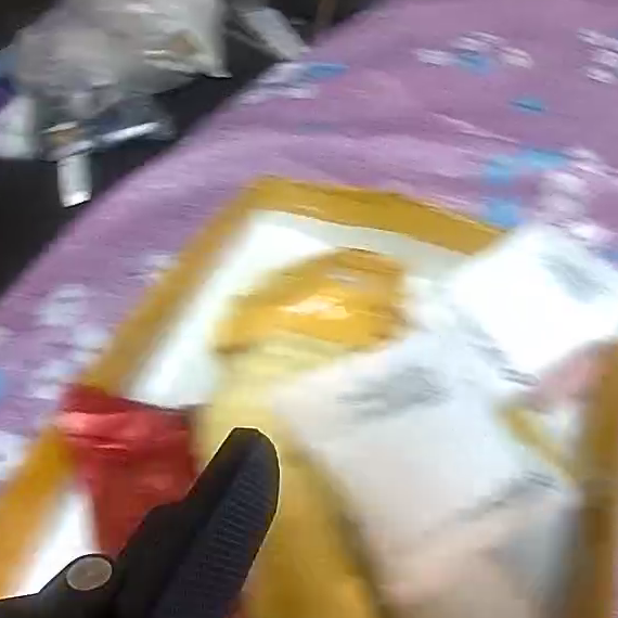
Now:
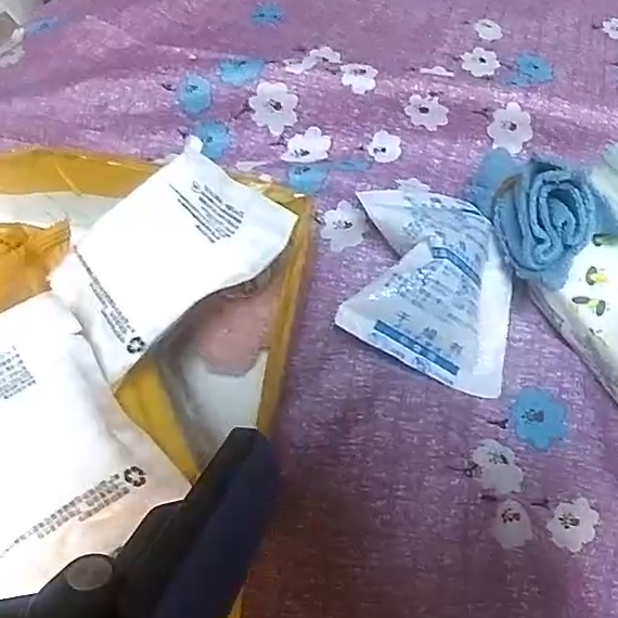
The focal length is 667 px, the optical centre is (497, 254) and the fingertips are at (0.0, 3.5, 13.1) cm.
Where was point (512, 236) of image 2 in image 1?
out of view
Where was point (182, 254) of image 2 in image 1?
[555, 309]
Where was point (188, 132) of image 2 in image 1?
[484, 201]
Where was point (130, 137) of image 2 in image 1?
[434, 194]
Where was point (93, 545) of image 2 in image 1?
[511, 533]
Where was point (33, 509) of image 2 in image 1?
[454, 497]
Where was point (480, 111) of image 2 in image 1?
out of view
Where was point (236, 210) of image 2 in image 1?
[599, 283]
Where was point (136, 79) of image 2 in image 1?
[434, 143]
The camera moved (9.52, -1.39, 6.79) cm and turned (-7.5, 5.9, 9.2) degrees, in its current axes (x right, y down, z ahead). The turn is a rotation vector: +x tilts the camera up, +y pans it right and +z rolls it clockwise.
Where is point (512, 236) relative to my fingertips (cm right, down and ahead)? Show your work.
In image 1: out of view, so can't triangulate
Estimated depth: about 26.0 cm
Right of the camera = (x - centre x) * depth / focal length = (512 - 497) * 26.0 / 667 = 0.6 cm
Down from the camera = (y - centre y) * depth / focal length = (236 - 254) * 26.0 / 667 = -0.7 cm
Offset = (right, down, depth) - fingertips = (0.6, -0.7, 26.0) - (0.0, 3.5, 13.1) = (0.6, -4.2, 12.9) cm
If I closed now, would that point be between the fingertips? no
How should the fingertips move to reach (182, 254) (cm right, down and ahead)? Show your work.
In image 1: (555, 309)
Lens distortion: too large to triangulate
Estimated depth: about 19.6 cm
Right of the camera: about -10.1 cm
Down from the camera: about 0.0 cm
Offset = (right, down, depth) - fingertips = (-10.1, 0.0, 19.6) - (0.0, 3.5, 13.1) = (-10.1, -3.5, 6.5) cm
If I closed now, would that point be between the fingertips? no
